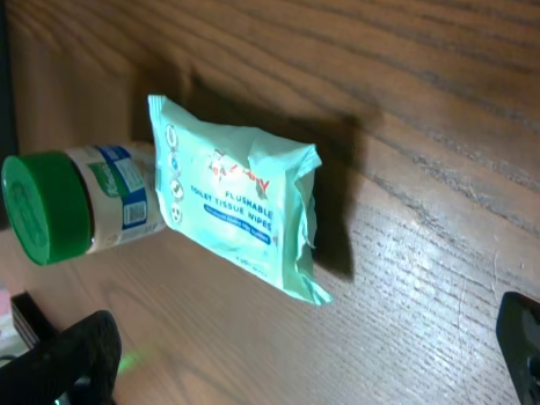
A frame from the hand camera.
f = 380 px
Q1. Copying the photo's arrangement of the green-lidded jar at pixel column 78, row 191 and the pale green wipes pack onto a shelf, which side would the pale green wipes pack occupy, right or left?
A1. right

Q2. Which way would a fan aimed from the pale green wipes pack at the green-lidded jar push the air, right or left as seen by the camera?
A2. left

